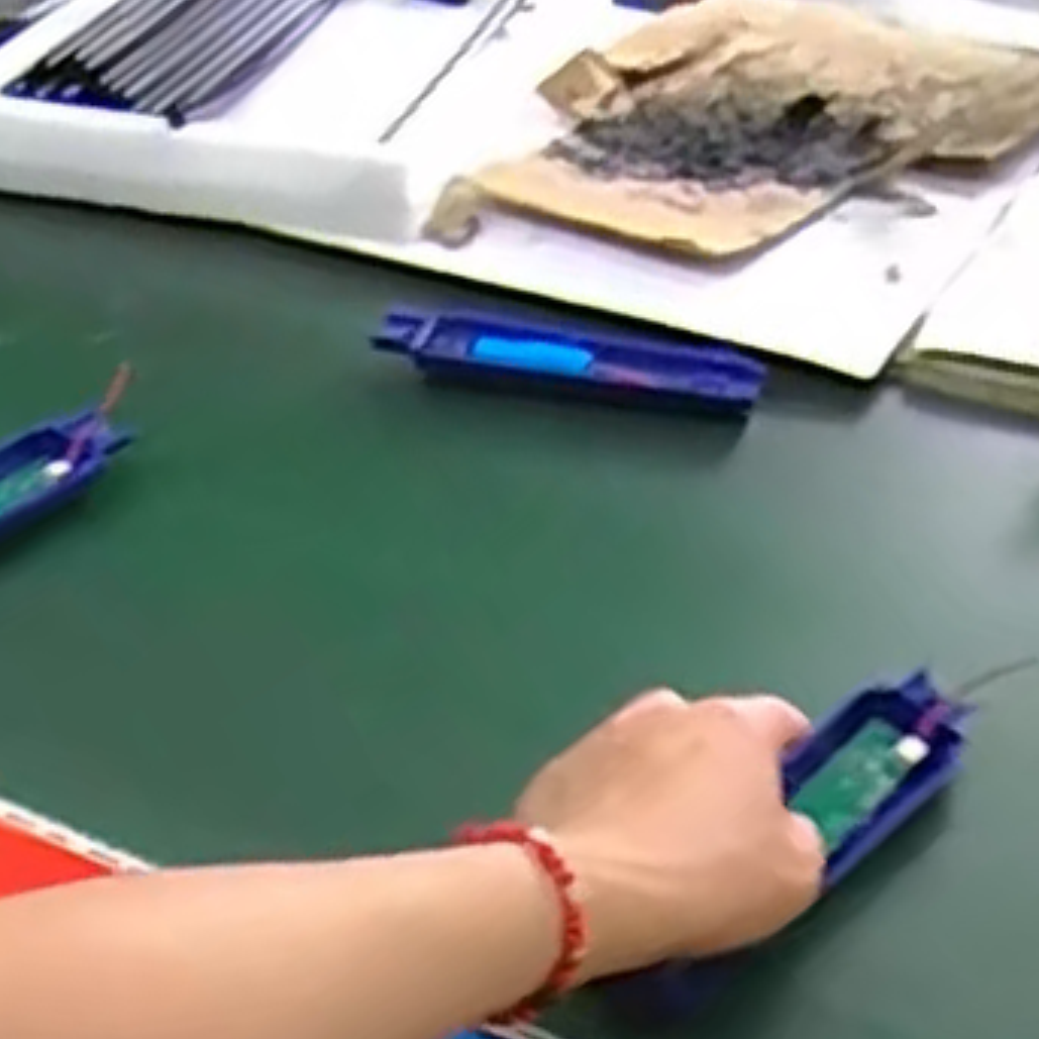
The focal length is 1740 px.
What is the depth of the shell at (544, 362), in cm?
78.4
